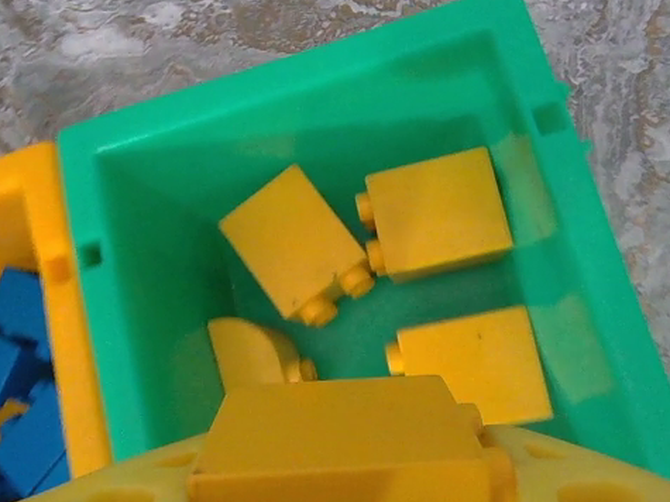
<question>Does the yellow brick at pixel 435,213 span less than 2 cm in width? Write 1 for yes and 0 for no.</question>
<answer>0</answer>
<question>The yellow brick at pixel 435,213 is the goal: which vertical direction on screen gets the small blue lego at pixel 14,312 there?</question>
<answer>Up.</answer>
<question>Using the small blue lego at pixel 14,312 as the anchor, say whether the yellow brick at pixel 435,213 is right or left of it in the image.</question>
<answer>Right.</answer>
